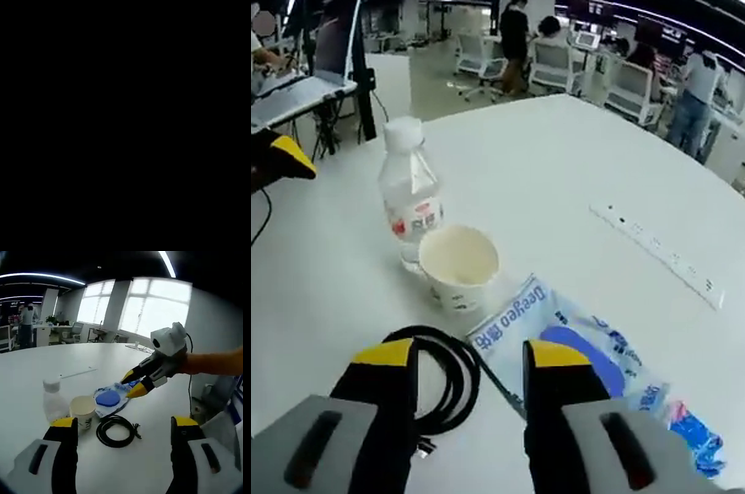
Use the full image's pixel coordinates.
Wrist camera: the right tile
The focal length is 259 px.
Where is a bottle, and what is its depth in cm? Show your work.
Pixel: (407, 206)
Opposite edges: (383, 198), (439, 186)
Apparent size = sqrt((439 - 383)^2 + (198 - 186)^2) = 57 px
Real size ≈ 5.4 cm
Distance from the camera = focal length * real size / apparent size = 259 * 5.4 / 57 = 24.5 cm
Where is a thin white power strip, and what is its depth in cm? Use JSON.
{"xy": [658, 256], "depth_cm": 32.3}
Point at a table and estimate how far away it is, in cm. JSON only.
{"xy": [550, 172], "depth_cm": 47.3}
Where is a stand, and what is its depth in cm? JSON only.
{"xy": [365, 101], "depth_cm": 60.9}
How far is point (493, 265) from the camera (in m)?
0.224
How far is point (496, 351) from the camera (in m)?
0.229
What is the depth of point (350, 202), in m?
0.405
